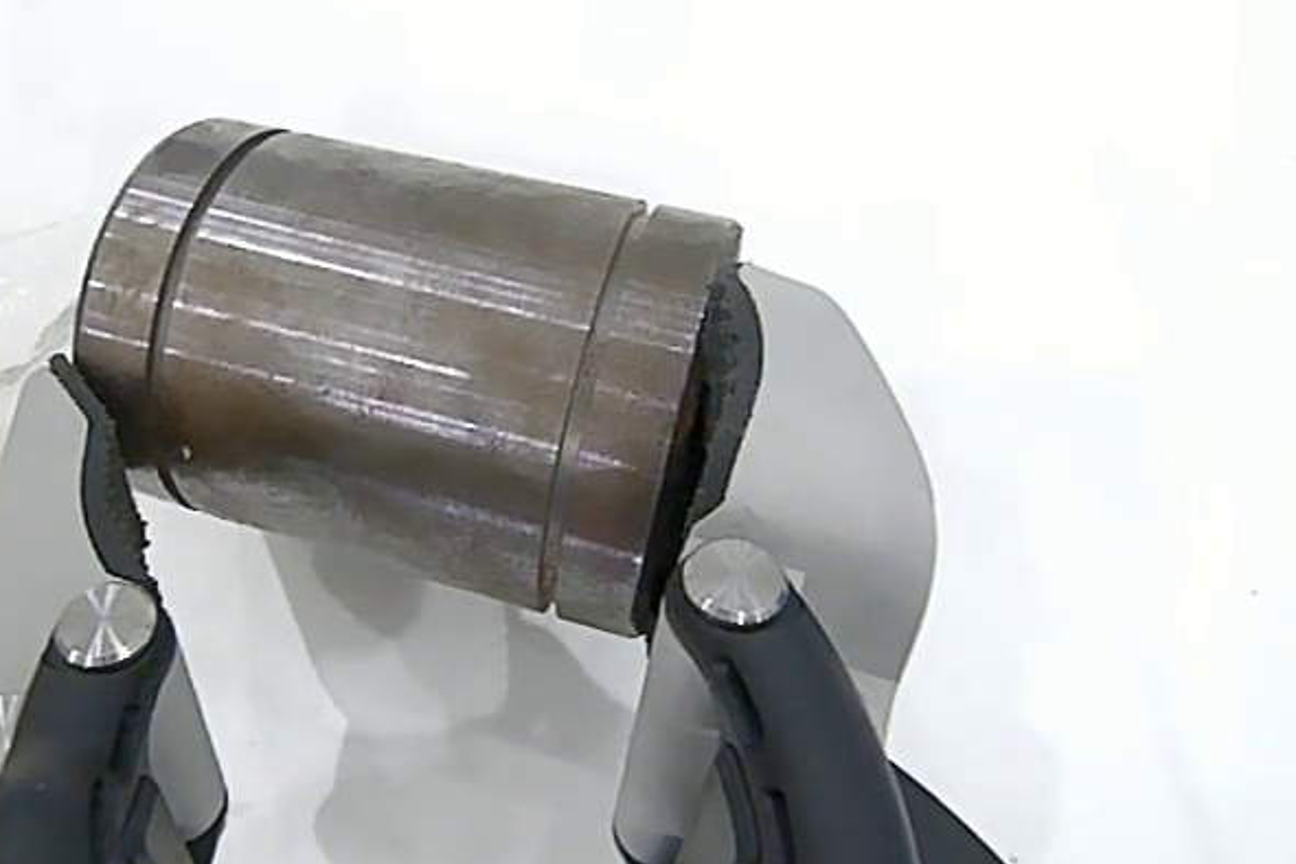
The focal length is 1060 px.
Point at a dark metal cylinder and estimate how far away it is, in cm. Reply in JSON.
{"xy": [437, 367], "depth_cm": 9.9}
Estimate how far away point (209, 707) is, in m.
0.163
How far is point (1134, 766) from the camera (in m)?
0.136
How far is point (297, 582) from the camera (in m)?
0.164
